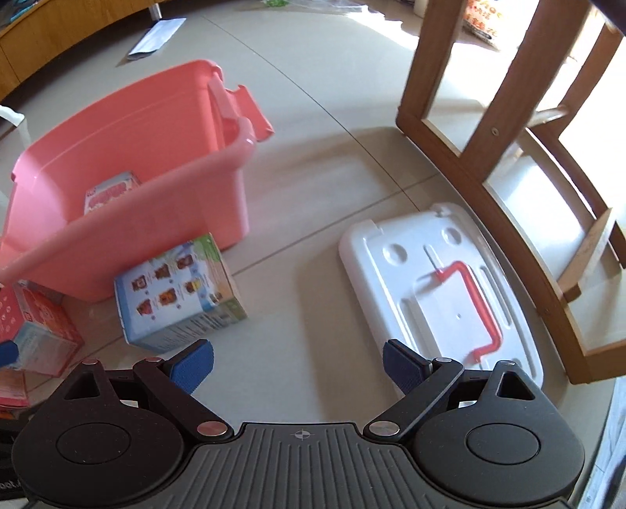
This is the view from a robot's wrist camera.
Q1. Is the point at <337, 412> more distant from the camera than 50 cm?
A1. no

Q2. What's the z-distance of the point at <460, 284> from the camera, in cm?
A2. roughly 30.6 cm

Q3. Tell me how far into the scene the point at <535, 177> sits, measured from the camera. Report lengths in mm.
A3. roughly 408 mm

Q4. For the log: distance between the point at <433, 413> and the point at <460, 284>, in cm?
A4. roughly 28.8 cm

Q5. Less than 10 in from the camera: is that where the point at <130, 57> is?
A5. no

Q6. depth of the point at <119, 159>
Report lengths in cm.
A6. roughly 28.2 cm

